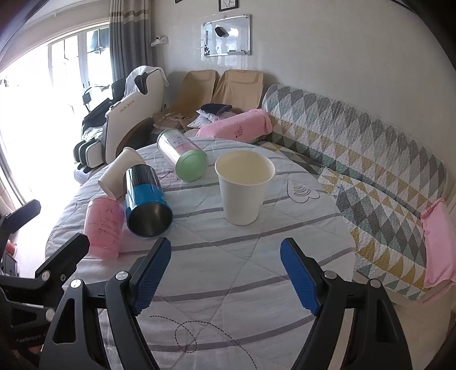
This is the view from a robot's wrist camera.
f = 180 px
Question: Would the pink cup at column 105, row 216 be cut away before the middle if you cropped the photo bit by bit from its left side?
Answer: Yes.

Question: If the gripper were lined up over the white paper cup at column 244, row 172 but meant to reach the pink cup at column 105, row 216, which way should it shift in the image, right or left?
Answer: Left.

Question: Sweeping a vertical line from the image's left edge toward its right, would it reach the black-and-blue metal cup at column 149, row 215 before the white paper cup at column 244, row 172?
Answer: Yes.

